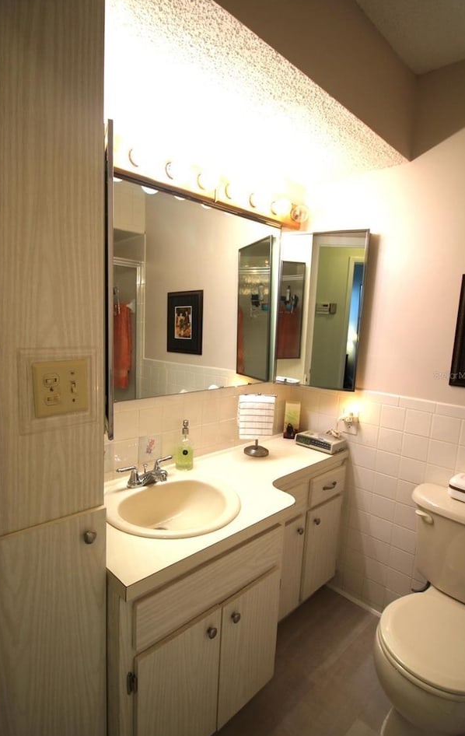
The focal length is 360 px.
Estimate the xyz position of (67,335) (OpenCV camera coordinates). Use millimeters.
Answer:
(-365, -71, 784)

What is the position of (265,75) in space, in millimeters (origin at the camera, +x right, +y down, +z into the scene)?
(101, -894, 1112)

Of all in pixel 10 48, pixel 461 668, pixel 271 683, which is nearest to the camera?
pixel 10 48

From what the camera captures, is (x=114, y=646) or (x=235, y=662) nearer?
(x=114, y=646)

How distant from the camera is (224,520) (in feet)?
3.67

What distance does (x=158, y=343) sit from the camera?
4.92 feet

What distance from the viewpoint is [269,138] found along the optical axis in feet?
4.91

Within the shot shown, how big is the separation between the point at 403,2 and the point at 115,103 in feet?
3.46

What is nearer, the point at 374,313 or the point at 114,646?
the point at 114,646

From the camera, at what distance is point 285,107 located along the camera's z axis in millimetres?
1274

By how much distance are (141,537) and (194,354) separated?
84 cm

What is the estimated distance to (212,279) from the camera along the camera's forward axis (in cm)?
170

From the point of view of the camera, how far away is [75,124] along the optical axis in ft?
2.45

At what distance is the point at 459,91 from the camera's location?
1.54 metres

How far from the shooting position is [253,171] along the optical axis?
176 cm

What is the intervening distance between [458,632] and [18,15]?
206 cm

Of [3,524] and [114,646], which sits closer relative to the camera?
[3,524]

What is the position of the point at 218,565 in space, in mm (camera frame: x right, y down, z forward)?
(-41, 591, 1057)

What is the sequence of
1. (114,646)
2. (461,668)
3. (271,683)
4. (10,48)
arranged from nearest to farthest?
(10,48)
(114,646)
(461,668)
(271,683)

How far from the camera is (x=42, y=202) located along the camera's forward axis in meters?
0.72

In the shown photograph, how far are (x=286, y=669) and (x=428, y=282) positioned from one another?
183 centimetres

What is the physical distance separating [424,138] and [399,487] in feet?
5.32

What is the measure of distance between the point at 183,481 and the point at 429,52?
6.58ft
